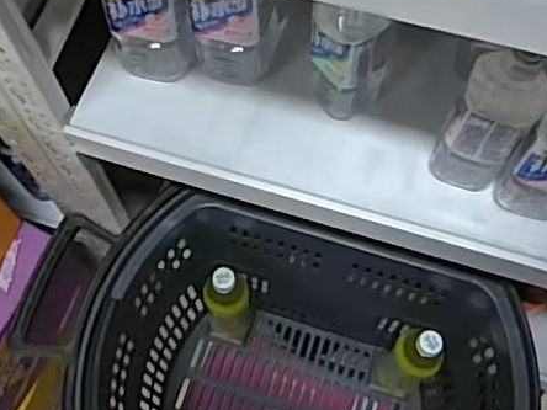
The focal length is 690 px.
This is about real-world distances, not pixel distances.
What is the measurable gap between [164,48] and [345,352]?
2.016ft

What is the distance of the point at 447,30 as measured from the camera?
442mm

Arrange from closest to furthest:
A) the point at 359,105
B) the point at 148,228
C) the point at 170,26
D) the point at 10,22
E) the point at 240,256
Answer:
the point at 10,22 < the point at 170,26 < the point at 359,105 < the point at 148,228 < the point at 240,256

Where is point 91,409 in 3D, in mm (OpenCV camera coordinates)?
(-197, 222, 750)

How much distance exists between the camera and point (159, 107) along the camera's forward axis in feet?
2.521

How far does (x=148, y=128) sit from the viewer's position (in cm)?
76.9

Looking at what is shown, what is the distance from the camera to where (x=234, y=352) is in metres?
1.119

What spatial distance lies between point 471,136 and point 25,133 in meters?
0.502

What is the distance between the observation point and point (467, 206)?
0.712 m

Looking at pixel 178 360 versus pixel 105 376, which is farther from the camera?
pixel 178 360

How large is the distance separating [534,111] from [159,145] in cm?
39.6

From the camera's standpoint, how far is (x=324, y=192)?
2.416 ft

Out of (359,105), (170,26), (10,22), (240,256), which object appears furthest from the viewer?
(240,256)

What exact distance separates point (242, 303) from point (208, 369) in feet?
0.635

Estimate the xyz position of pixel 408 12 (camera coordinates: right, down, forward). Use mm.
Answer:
(88, -125, 444)

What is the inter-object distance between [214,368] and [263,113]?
0.508 metres

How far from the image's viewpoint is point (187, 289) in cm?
103.1

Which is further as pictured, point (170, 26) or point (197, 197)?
point (197, 197)

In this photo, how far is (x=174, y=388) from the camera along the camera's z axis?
1083 millimetres

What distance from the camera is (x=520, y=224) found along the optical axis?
2.351 feet

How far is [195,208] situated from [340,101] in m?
0.237

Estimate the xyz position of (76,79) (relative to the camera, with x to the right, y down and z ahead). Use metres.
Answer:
(-0.222, -0.142, 0.764)
